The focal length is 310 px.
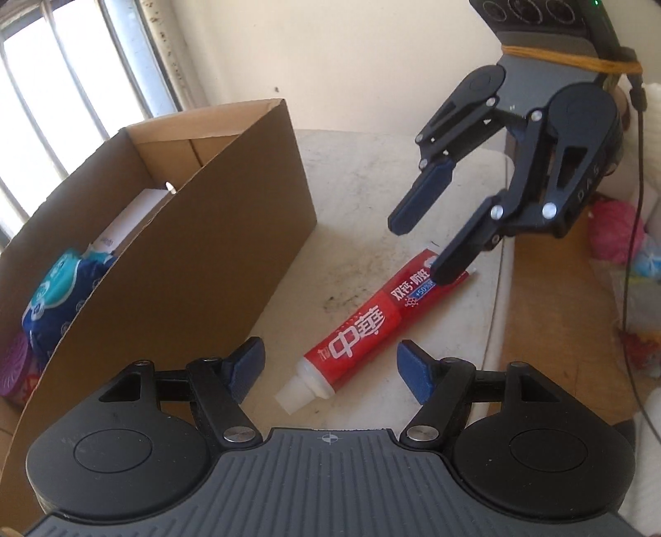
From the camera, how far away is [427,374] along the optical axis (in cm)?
9.0

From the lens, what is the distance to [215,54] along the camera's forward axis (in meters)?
0.53

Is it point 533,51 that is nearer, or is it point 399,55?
point 533,51

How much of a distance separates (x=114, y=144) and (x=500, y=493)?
0.33 meters

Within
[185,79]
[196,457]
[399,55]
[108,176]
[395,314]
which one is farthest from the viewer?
[185,79]

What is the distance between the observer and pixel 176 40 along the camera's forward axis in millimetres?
501

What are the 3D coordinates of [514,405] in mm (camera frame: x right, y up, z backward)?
(46, -36, -63)

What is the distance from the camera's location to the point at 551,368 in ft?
1.38

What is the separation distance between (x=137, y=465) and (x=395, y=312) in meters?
0.12

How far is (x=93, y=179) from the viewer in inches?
8.12

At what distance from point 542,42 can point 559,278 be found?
1.953 feet

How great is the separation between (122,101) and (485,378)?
71.0 centimetres

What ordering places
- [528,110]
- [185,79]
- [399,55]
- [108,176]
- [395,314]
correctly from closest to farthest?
[528,110] → [395,314] → [108,176] → [399,55] → [185,79]

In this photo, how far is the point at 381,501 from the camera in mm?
41

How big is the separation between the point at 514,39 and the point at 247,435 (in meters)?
0.20

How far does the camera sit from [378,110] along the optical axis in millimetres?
536

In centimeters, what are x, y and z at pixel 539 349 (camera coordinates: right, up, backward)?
(37.5, -15.1, -45.7)

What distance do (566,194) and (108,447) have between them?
14.5cm

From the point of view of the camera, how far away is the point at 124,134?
0.22 meters

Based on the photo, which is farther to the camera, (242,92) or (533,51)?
(242,92)

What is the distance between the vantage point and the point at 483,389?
79 millimetres

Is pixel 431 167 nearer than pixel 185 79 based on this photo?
Yes

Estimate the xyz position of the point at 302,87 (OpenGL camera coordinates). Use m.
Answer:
(-0.065, 0.369, -0.553)
